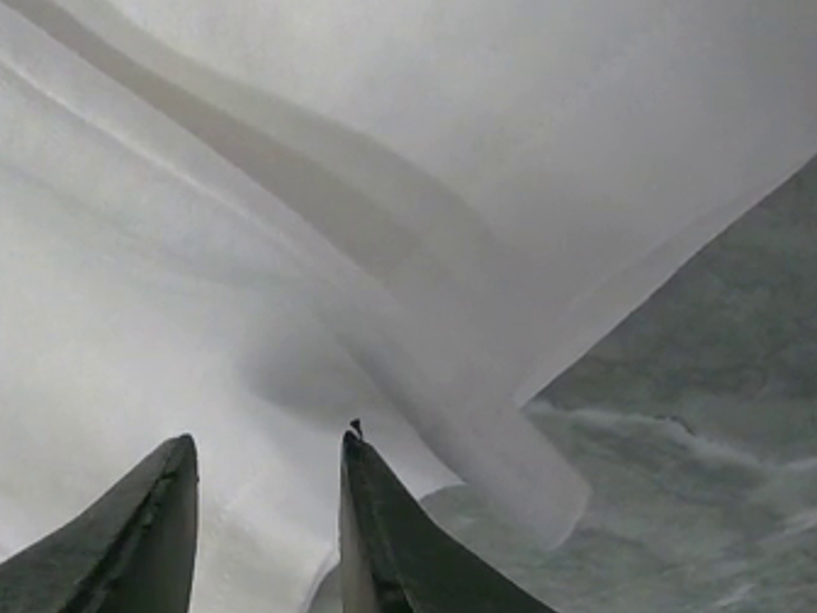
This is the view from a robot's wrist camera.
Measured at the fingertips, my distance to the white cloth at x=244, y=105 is 5.4 cm.
